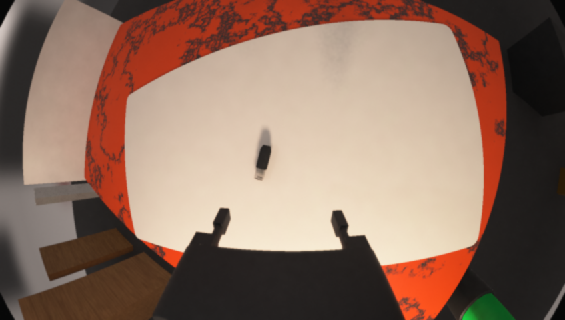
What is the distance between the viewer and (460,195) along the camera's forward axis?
188 mm

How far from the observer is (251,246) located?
0.886 feet

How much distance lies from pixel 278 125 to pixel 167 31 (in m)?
0.38

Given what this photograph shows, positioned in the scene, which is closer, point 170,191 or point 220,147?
point 220,147

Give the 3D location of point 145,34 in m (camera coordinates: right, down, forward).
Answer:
(-0.377, -0.345, 0.359)

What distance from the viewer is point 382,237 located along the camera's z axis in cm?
22.0

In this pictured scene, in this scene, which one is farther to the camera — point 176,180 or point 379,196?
point 176,180

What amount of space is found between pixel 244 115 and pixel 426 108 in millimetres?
257

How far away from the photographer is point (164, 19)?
0.34m

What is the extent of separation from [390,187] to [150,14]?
0.71 metres

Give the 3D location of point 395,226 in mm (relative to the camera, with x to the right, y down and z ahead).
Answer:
(149, 87, 216)

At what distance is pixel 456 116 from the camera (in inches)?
7.42

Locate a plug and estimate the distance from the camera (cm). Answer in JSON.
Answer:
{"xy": [262, 162], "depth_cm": 24.9}

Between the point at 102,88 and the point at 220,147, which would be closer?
the point at 220,147

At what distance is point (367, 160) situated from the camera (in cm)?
22.7

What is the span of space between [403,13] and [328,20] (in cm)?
12.9

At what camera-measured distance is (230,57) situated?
278mm

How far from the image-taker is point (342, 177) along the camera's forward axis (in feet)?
0.77
